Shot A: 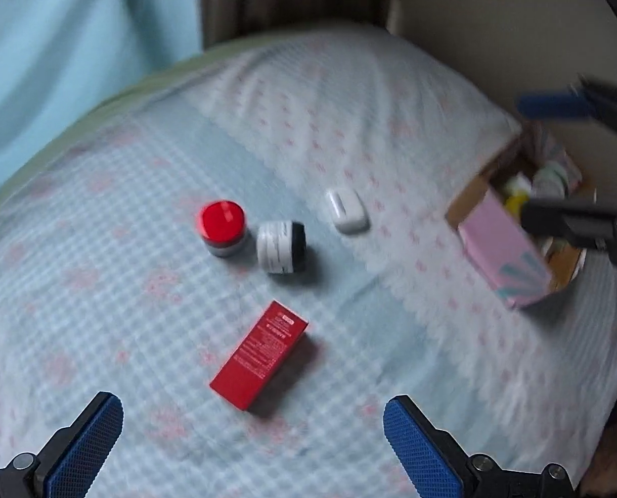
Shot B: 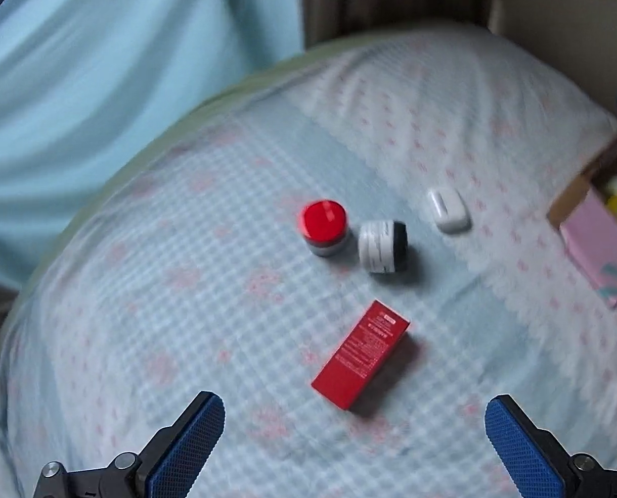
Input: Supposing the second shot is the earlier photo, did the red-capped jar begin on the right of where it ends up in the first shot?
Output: yes
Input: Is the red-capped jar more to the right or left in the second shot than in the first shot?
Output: right
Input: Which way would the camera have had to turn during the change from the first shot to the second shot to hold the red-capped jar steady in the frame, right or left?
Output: right
